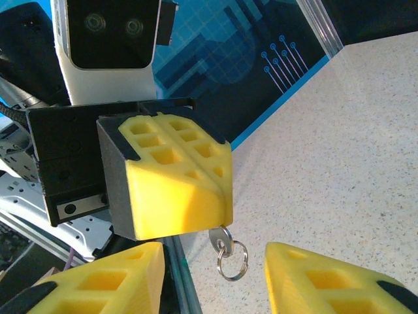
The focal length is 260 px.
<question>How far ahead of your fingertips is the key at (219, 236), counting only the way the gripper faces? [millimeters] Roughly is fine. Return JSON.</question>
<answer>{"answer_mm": 9}</answer>
